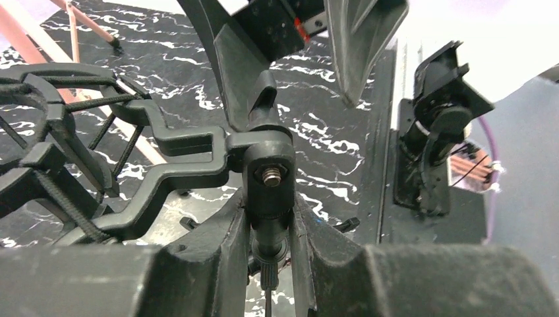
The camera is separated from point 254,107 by 12 cm.
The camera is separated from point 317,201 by 37 cm.
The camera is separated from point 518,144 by 43 cm.
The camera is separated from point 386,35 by 16 cm.
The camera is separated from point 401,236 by 35 cm.
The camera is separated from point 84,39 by 57 cm.
